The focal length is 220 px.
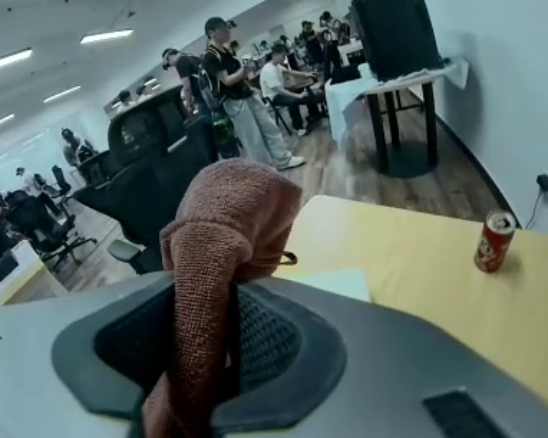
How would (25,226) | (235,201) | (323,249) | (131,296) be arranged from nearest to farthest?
(131,296) < (235,201) < (323,249) < (25,226)

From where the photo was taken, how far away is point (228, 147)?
269.3cm

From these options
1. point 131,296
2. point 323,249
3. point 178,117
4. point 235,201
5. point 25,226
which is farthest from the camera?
point 25,226

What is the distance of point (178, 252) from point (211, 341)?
4.2 cm

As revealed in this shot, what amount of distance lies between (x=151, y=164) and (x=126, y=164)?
7.4 centimetres

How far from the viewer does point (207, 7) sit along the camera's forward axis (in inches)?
115.85

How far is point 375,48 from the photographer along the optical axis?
3.225ft

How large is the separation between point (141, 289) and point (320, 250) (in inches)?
17.55

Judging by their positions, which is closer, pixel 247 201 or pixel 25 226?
pixel 247 201

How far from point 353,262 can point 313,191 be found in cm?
144.9

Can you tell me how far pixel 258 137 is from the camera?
208.1 centimetres

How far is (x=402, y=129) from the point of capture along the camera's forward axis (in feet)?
6.88

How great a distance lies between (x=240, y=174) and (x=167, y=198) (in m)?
0.67

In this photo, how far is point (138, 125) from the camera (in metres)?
0.49

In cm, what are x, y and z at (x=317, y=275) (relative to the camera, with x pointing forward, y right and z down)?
(37.9, 7.3, 9.2)

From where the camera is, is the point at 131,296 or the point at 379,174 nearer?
the point at 131,296

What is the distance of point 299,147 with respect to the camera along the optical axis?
2.58m

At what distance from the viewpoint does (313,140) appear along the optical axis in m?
2.58

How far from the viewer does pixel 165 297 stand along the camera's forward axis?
84 millimetres

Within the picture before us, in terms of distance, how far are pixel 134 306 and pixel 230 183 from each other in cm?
7.0

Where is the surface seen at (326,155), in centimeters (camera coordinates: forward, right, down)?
(221.3, 55.1, -61.8)

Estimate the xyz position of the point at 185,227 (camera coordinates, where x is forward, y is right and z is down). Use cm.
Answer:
(9.4, -3.9, 0.5)

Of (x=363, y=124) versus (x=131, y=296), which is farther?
(x=363, y=124)
